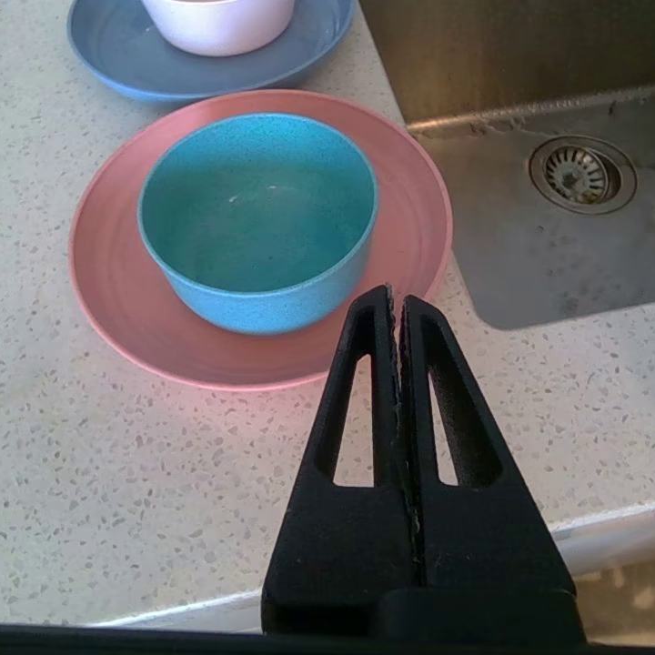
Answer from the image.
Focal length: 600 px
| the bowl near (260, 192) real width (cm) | 10.2 |
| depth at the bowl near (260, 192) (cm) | 32.0 |
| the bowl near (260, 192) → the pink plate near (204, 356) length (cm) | 10.1 |
